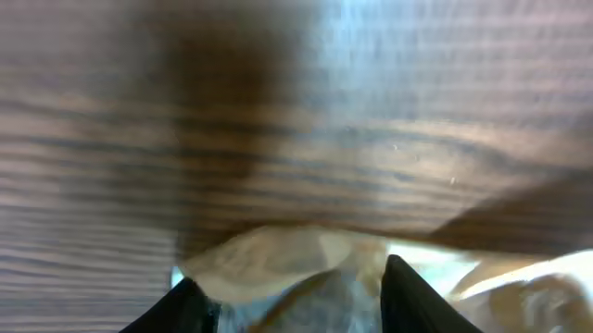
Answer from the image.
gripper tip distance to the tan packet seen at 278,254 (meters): 0.01
